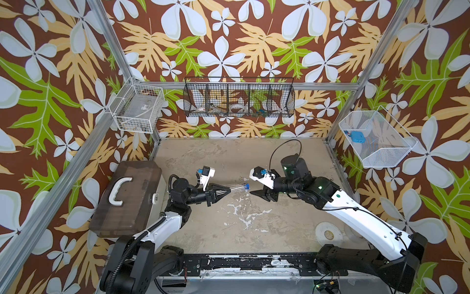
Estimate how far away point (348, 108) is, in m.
1.05
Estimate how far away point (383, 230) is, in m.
0.42
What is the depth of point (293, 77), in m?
0.92
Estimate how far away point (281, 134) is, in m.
1.25
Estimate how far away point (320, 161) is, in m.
1.11
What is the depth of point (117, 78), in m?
0.84
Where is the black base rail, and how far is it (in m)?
(201, 264), 0.758 m
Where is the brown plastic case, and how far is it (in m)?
(124, 202), 0.722 m
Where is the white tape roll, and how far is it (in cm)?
(325, 233), 83.8 cm
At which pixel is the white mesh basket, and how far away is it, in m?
(380, 141), 0.823 m
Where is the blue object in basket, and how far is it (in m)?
(357, 136), 0.871 m
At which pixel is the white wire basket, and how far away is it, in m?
(137, 108), 0.872 m
